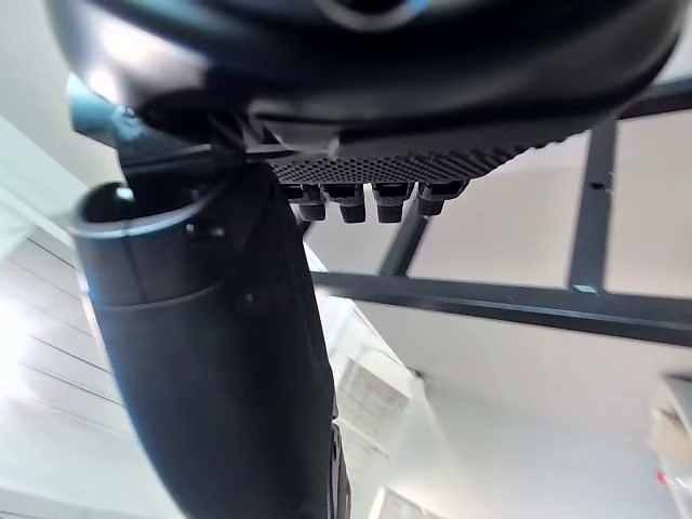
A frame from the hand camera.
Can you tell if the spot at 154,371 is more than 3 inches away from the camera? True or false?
false
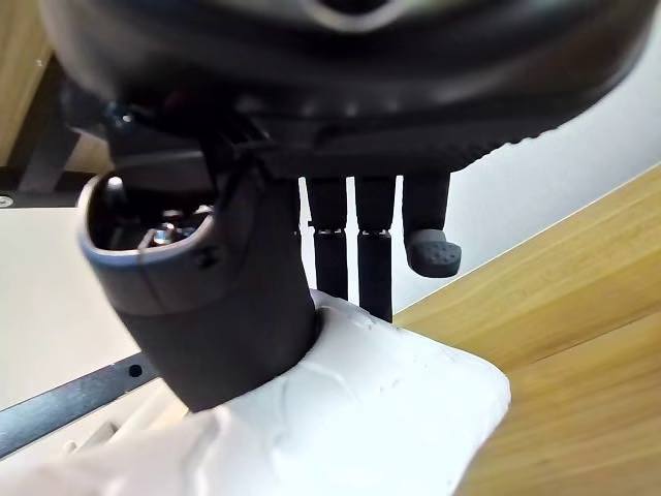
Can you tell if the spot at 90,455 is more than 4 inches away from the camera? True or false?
false
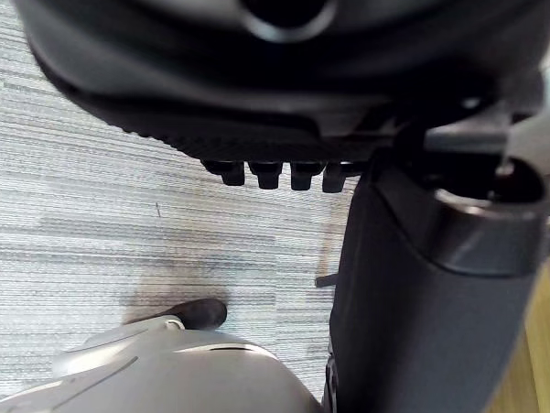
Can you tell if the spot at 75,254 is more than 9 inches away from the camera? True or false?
true
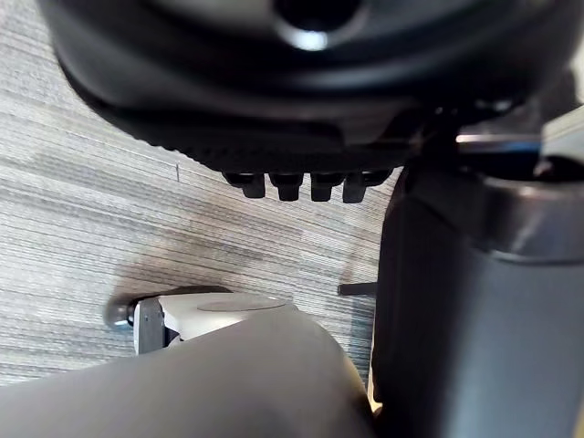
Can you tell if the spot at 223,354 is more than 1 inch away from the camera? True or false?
true
